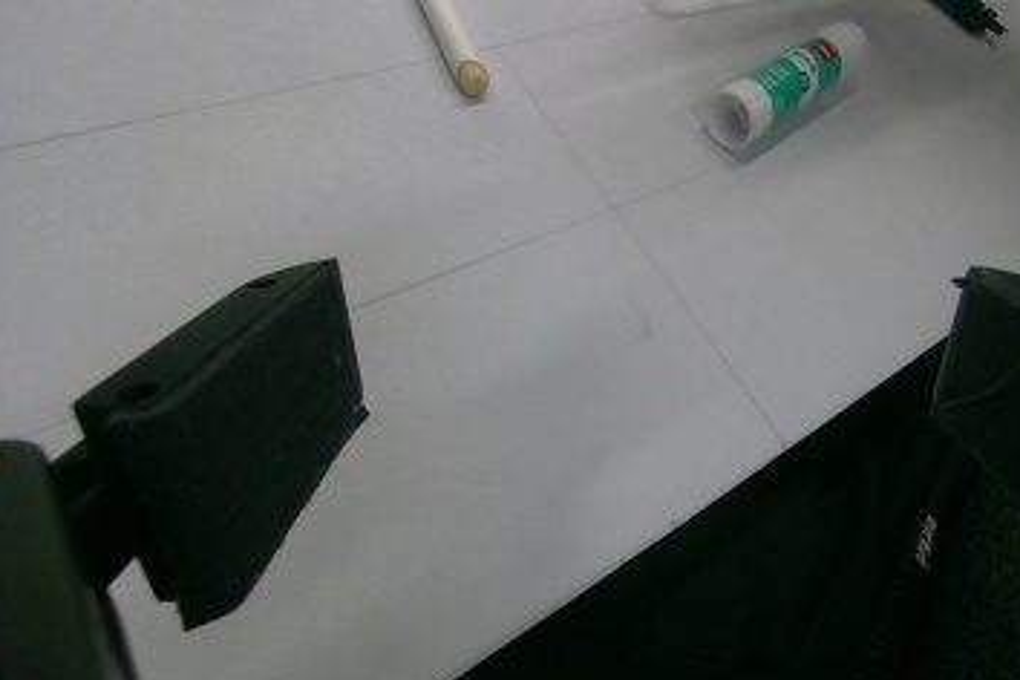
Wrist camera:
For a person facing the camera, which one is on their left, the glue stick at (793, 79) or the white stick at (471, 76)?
the glue stick
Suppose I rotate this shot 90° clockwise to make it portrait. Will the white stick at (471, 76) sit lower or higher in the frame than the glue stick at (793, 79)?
higher
